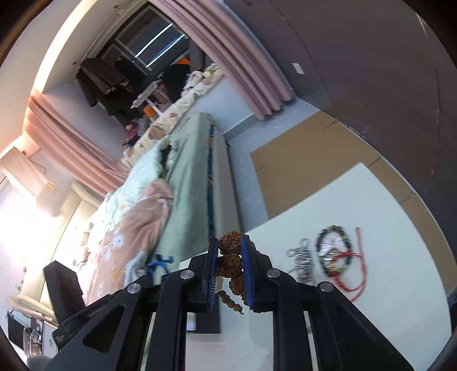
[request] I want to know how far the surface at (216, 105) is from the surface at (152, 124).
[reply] Around 69.8 centimeters, point to point.
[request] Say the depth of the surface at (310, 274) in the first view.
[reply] It's about 20.9 centimeters away.
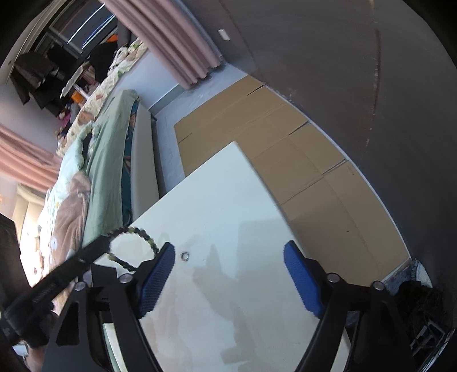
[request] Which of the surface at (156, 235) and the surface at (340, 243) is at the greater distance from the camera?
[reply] The surface at (340, 243), by depth.
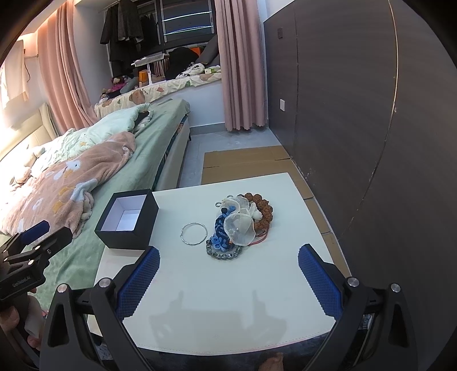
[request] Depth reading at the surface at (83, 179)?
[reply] Estimated at 43.5 centimeters.
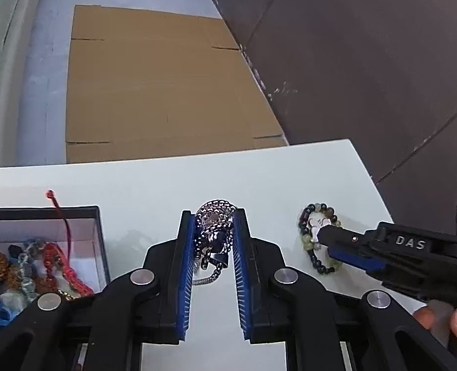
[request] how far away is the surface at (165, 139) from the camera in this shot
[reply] I'd say 83.6 centimeters.
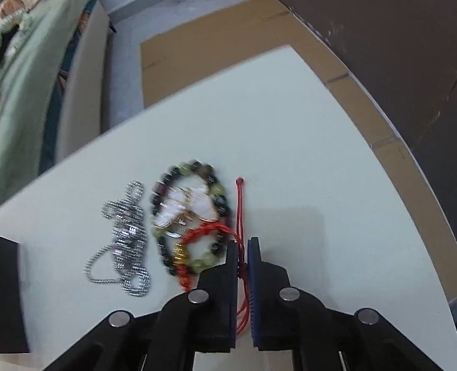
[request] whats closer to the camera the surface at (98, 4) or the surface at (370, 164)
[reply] The surface at (370, 164) sits closer.
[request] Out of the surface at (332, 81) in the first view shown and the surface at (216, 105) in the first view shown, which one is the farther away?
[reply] The surface at (216, 105) in the first view shown is further away.
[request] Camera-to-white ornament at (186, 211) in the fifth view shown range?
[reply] The depth is 16.1 centimeters.
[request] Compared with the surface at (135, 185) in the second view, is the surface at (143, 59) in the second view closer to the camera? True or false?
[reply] False
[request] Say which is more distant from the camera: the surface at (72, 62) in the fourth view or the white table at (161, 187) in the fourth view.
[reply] the surface at (72, 62) in the fourth view
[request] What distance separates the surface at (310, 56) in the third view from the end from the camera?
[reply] It's roughly 65.4 centimeters from the lens.
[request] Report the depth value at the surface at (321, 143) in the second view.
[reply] Around 64.7 centimeters.
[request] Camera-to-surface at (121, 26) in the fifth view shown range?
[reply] 126.4 centimeters.
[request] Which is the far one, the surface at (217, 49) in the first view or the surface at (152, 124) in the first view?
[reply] The surface at (152, 124) in the first view is further away.
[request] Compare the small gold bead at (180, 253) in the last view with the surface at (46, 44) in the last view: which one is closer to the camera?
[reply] The small gold bead at (180, 253) in the last view is closer.
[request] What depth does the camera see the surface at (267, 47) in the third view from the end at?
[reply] Somewhere near 119.7 centimeters.
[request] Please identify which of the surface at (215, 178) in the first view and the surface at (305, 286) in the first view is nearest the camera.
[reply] It's the surface at (305, 286) in the first view.
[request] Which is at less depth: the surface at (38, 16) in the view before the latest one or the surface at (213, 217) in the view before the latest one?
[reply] That's the surface at (213, 217) in the view before the latest one.
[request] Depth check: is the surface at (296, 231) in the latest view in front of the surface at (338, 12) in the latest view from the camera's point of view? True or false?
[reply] True
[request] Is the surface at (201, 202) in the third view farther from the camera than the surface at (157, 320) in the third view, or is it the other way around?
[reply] That would be the surface at (201, 202) in the third view.
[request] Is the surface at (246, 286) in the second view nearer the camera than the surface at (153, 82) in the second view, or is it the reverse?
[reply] Pretty sure it's the surface at (246, 286) in the second view.
